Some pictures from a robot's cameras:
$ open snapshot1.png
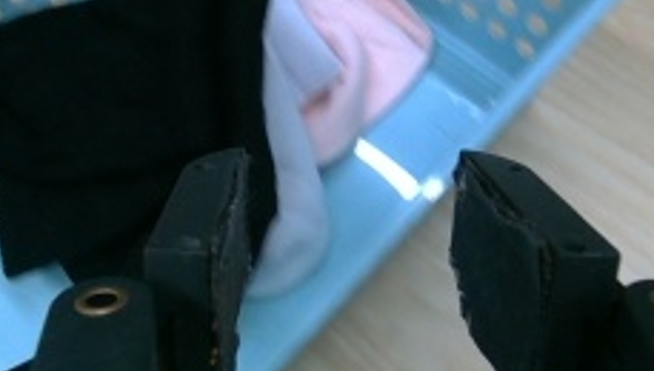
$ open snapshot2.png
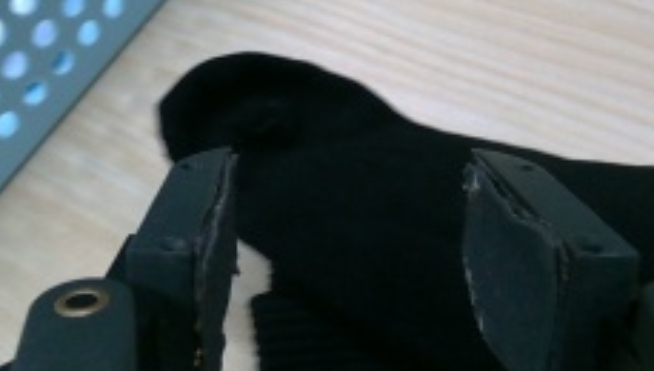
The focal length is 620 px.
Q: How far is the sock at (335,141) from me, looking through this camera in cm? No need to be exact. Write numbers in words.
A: Twenty-two centimetres
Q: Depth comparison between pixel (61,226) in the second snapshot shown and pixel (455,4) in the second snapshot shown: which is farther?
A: Pixel (455,4) in the second snapshot shown
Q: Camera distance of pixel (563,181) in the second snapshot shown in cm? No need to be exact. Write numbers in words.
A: Twenty-one centimetres
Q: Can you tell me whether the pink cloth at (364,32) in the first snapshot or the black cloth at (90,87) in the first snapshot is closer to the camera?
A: The black cloth
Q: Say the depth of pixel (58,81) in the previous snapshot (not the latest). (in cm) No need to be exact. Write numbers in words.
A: Twenty-four centimetres
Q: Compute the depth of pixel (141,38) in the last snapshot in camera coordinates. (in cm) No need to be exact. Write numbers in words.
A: Twenty-five centimetres
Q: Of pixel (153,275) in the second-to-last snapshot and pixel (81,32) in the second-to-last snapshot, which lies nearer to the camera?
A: Pixel (153,275) in the second-to-last snapshot
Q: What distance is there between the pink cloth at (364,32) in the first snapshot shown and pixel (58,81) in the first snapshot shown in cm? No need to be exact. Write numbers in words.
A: Thirteen centimetres
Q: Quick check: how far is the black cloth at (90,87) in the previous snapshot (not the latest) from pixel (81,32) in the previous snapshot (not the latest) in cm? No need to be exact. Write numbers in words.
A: Two centimetres
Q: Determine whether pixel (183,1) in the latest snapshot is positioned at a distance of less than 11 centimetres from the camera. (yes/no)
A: No
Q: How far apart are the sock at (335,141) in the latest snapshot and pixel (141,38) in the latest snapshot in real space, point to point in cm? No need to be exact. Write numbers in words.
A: Nine centimetres
